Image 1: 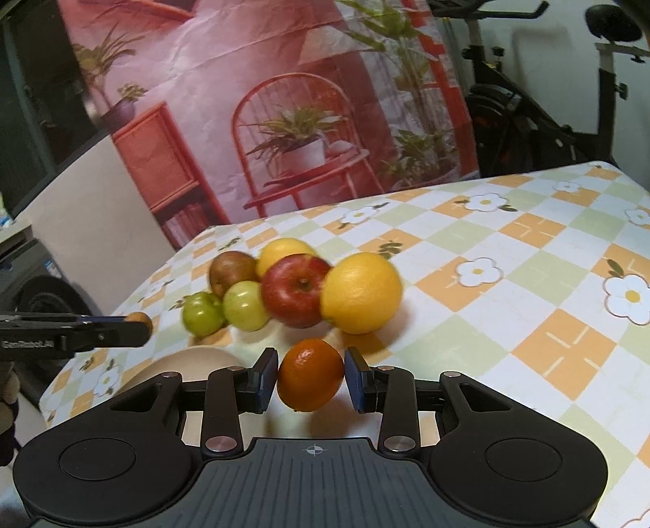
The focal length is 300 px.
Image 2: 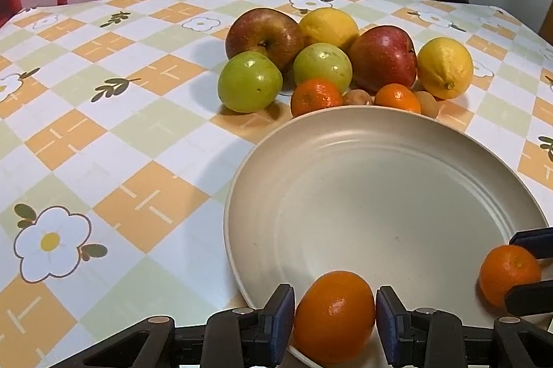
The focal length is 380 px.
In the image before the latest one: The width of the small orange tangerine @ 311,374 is 3.0 centimeters.
